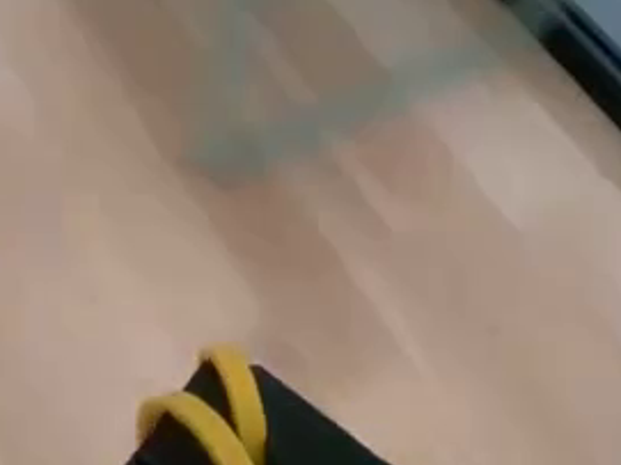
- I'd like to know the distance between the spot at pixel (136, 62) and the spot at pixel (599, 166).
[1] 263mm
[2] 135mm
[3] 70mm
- 1
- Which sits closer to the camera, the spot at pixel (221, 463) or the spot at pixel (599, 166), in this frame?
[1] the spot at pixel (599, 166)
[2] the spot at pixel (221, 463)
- 2
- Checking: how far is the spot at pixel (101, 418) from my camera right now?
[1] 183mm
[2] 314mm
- 2
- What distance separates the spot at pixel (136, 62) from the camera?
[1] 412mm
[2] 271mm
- 1
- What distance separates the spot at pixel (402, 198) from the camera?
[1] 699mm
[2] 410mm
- 2
